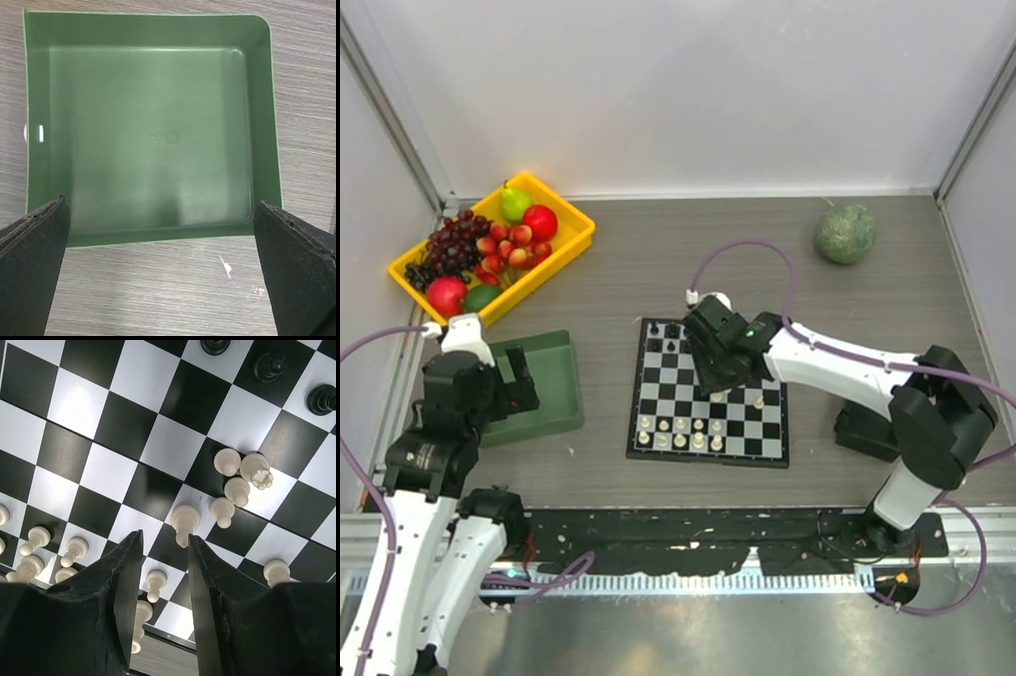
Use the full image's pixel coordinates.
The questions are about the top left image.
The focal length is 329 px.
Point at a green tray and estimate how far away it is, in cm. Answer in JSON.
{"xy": [153, 18], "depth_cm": 26.5}
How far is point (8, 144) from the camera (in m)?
0.299
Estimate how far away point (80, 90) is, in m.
0.308
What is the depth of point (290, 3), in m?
0.335
